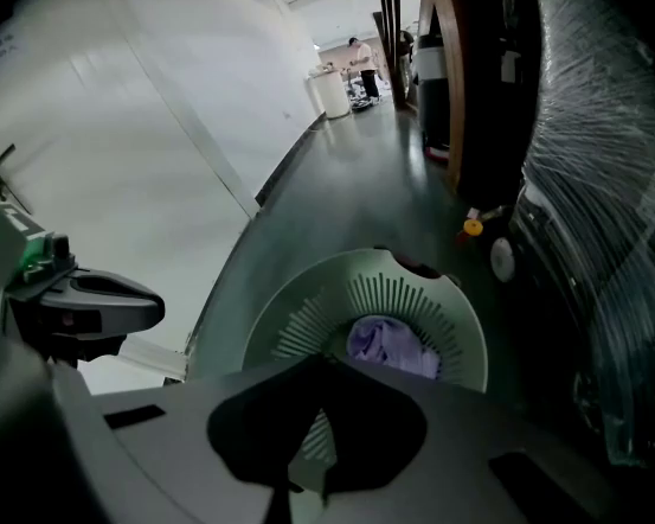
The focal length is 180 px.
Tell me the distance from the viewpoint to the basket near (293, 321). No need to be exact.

Depth: 35cm.

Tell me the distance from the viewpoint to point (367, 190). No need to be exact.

Depth: 91cm.

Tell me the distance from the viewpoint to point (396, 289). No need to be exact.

Depth: 34cm.

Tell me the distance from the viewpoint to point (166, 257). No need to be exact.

Depth: 62cm.

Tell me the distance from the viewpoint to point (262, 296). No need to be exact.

Depth: 71cm.

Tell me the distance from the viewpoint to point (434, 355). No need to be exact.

Depth: 30cm.

